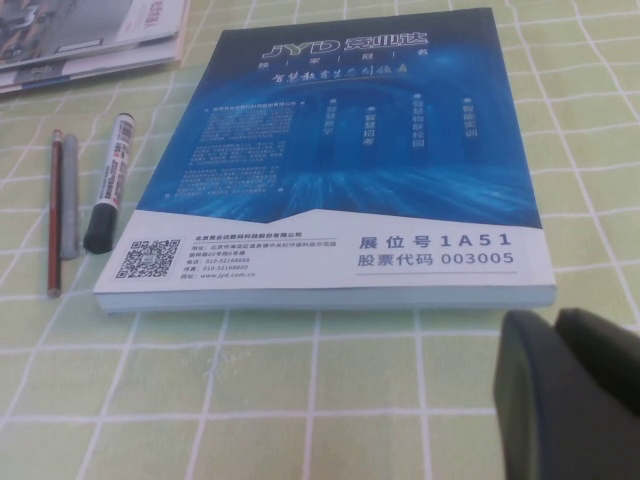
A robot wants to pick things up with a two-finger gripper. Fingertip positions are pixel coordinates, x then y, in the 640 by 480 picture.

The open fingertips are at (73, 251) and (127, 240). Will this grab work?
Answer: No

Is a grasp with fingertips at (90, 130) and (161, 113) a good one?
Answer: No

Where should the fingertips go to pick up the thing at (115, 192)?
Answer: [[95, 182], [141, 175]]

